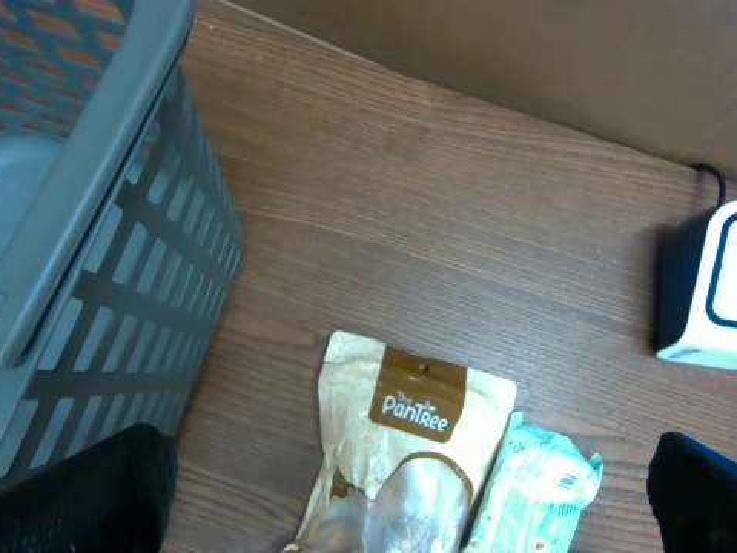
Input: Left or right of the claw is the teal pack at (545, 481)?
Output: Right.
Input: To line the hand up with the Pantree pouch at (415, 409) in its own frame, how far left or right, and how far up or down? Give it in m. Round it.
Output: Right: 0.01 metres, down: 0.18 metres.
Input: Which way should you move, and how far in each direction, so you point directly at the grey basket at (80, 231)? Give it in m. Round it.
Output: Left: 0.10 metres, up: 0.02 metres.
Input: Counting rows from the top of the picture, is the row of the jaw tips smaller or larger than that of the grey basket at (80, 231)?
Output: Larger.
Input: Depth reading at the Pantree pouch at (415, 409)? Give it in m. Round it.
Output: 0.37 metres.
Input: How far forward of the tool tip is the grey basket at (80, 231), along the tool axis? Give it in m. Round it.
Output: 0.07 metres.
